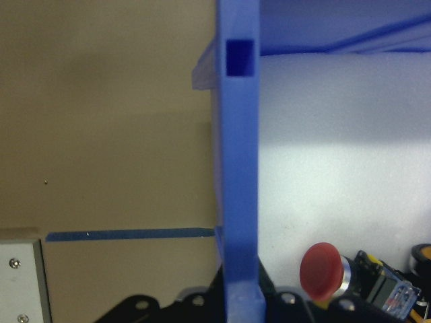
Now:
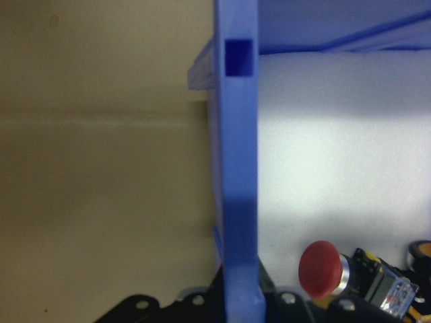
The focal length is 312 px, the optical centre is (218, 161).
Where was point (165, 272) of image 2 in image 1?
[161, 136]
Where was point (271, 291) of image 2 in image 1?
on the gripper
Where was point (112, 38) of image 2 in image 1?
out of view
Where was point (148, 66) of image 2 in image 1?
out of view
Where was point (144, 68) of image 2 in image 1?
out of view
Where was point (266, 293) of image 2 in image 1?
on the gripper
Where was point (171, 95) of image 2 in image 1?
out of view
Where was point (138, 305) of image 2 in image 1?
on the gripper
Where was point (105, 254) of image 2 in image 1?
[100, 115]
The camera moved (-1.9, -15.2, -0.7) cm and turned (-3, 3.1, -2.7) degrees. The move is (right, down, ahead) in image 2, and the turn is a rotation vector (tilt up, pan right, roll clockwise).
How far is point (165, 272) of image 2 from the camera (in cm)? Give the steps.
Same point in image 1: (161, 136)
Lens distortion: small
With the camera's turn undone = (161, 136) rotated by (3, -3.1, 2.7) degrees = (145, 116)
Parallax in y = 116 - 272 = -156 px
Pixels from centre = 116 - 161 = -45 px
Depth = (focal length · move down - pixels from centre · move ahead) / parallax = (312 · (-15.2) - (-45) · (-0.7)) / (-156) = (-4742.4 - 31.5) / (-156) = -4773.9 / (-156) = 30.6 cm
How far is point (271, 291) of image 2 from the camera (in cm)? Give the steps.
Same point in image 1: it moves with the camera, so can't triangulate
Estimated depth ≈ 12.2 cm
